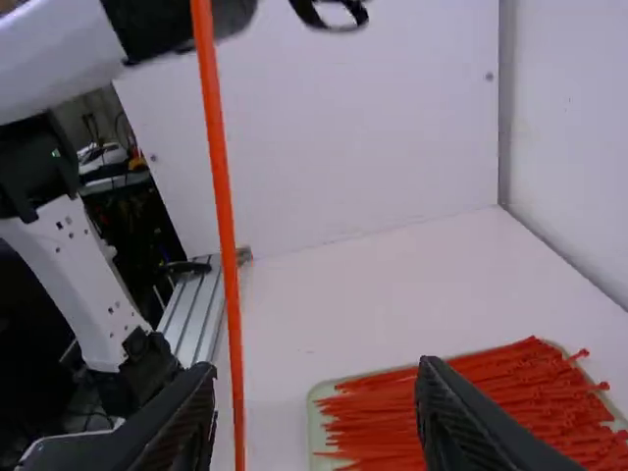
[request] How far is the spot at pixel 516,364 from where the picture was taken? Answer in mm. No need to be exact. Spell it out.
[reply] five hundred twenty-four millimetres
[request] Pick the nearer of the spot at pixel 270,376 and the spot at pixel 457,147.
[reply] the spot at pixel 270,376
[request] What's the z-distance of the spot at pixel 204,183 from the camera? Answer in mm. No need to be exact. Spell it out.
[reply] eight hundred fifty-seven millimetres
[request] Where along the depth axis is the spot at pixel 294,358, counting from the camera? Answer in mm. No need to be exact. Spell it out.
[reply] six hundred thirty-nine millimetres
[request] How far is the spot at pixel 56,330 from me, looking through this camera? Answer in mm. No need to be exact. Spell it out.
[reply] one thousand six hundred ninety-six millimetres
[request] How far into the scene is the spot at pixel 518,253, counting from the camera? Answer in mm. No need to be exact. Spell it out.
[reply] seven hundred fifty-seven millimetres
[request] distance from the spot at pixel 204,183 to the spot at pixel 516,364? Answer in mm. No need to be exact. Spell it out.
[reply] six hundred eighty-seven millimetres
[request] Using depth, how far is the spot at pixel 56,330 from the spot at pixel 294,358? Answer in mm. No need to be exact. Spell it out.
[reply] one thousand five hundred fifty-three millimetres
